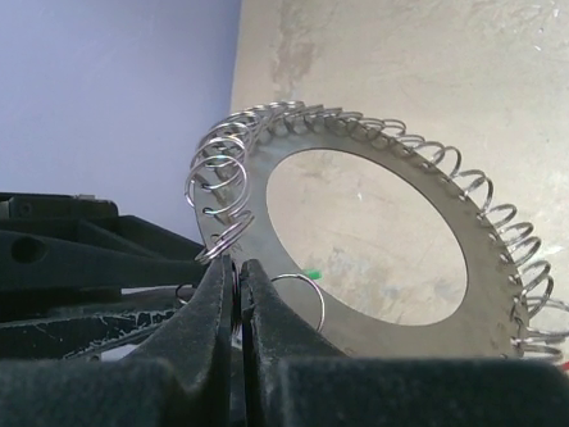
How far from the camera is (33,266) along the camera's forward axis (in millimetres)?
144

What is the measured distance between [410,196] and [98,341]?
1.242 ft

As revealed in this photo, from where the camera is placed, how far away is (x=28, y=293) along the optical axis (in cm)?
14.7

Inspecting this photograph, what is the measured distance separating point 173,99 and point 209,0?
0.160 m

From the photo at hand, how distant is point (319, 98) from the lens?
1.954 ft

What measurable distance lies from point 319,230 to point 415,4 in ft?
0.827

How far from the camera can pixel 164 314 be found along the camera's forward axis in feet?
0.510

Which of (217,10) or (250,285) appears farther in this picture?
(217,10)

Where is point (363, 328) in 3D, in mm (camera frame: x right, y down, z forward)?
(25, 37, 165)

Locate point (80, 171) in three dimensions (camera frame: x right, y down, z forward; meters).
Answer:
(-0.275, -0.057, 0.657)

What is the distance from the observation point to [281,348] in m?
0.083

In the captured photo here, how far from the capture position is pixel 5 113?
0.598 m

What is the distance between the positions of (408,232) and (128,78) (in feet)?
1.438

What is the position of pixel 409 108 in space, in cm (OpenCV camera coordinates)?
(11.8, -10.0, 48.9)

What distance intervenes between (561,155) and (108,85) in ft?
1.786

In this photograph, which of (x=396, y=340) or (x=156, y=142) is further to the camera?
(x=156, y=142)

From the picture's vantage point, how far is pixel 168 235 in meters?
0.194

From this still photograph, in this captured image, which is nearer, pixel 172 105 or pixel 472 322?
pixel 472 322

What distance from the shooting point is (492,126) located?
0.420 metres

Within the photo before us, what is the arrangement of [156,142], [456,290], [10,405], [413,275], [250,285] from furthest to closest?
1. [156,142]
2. [413,275]
3. [456,290]
4. [250,285]
5. [10,405]

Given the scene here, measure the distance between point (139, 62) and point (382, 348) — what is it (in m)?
0.629

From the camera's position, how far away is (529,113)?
0.396m

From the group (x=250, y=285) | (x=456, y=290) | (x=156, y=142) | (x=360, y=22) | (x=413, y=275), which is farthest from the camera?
(x=156, y=142)
